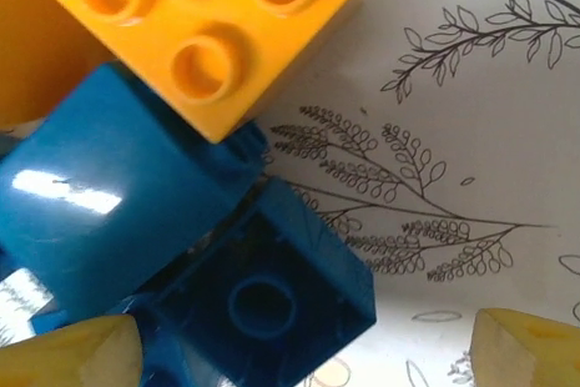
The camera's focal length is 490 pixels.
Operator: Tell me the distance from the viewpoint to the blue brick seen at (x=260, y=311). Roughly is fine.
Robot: 4 in
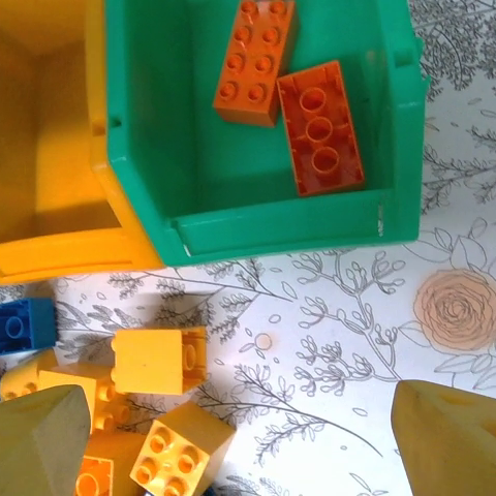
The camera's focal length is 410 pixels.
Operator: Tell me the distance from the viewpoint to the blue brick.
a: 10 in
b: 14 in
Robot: a
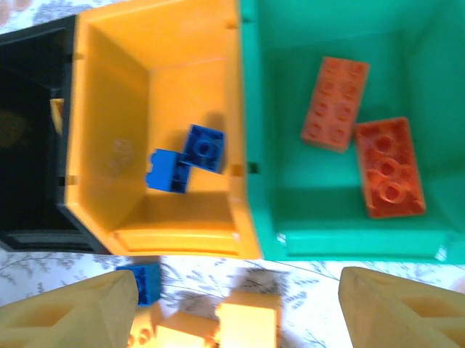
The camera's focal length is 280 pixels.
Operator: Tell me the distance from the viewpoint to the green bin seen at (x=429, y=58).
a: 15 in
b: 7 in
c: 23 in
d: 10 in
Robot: b
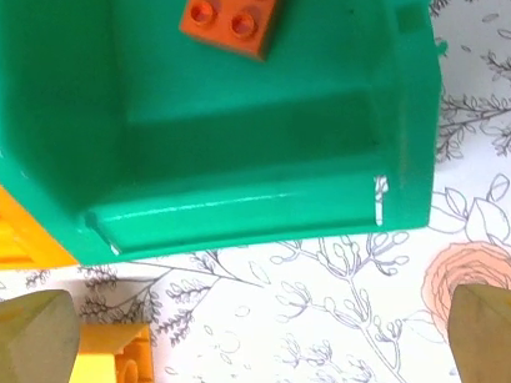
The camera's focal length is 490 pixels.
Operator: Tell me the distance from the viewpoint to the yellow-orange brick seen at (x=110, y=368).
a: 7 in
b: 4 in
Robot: a
